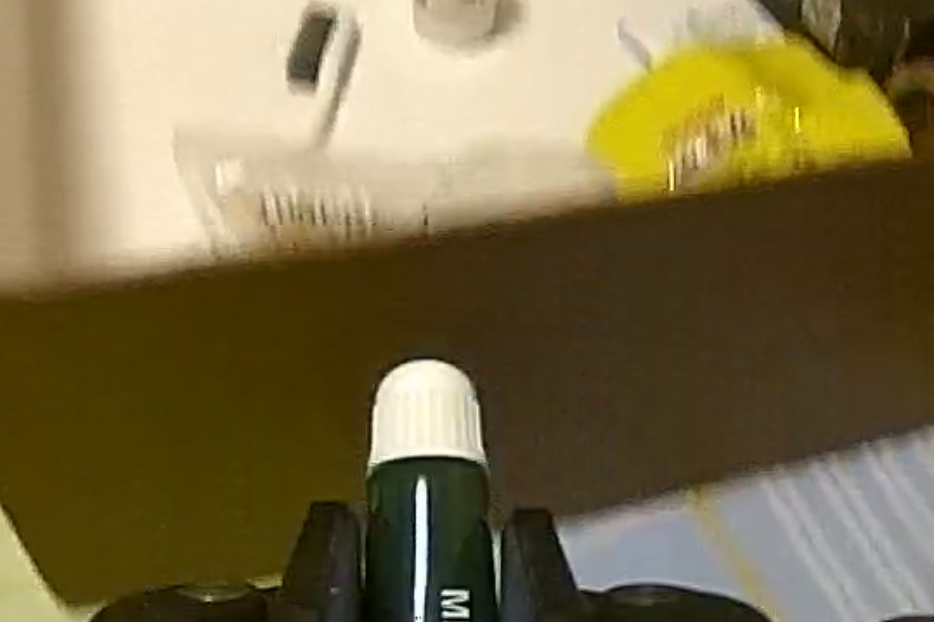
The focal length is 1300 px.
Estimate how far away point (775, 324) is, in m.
0.245
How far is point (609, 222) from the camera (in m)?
0.205
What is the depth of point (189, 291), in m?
0.195
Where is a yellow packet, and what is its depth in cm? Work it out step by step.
Pixel: (713, 113)
Endpoints: (590, 131), (882, 94)
Span in the image = √((882 - 590)² + (131 - 94)²) = 294 px
True span ≈ 8.3 cm
Depth = focal length · true span / span in the image = 1300 · 8.3 / 294 = 36.7 cm
